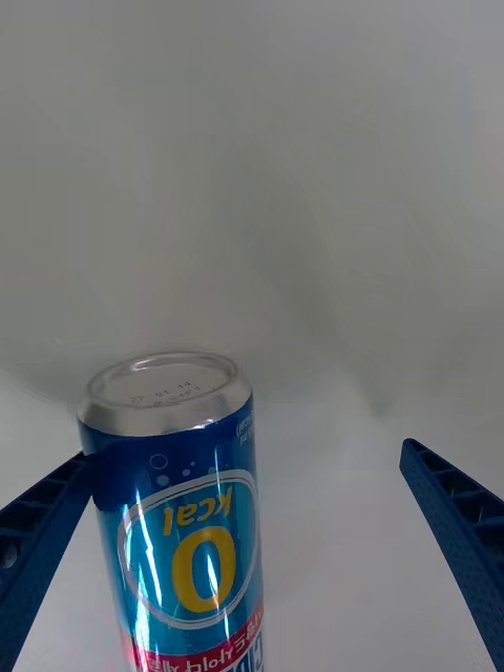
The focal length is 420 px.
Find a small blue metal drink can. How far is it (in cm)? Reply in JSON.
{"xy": [175, 496], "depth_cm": 10.9}
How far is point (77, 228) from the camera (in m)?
0.140
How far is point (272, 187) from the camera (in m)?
0.133
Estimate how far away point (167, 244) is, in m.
0.140
